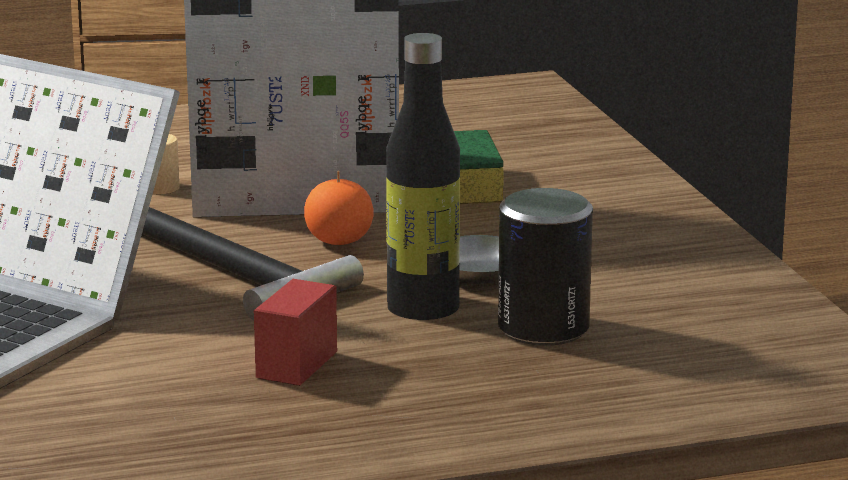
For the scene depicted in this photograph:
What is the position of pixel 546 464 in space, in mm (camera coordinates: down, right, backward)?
(160, 88, -1651)

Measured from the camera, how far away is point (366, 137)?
2.095 m

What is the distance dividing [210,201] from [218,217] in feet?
0.056

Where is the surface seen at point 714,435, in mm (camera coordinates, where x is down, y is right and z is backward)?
(143, 213, -1694)

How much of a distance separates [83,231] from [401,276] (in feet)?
0.868

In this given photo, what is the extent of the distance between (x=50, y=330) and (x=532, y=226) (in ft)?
1.291

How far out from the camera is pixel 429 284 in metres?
1.881

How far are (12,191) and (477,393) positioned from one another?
0.455m

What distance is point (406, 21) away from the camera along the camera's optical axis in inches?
122.39

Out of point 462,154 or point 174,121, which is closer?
point 462,154

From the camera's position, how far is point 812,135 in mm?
4645

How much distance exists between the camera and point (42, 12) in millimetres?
5489

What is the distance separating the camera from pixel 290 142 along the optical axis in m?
2.092

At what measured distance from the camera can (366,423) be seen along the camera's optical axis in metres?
1.713

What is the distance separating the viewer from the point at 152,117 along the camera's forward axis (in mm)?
1886

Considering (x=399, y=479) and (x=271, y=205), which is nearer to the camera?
(x=399, y=479)

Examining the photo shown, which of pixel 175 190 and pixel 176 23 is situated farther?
pixel 176 23
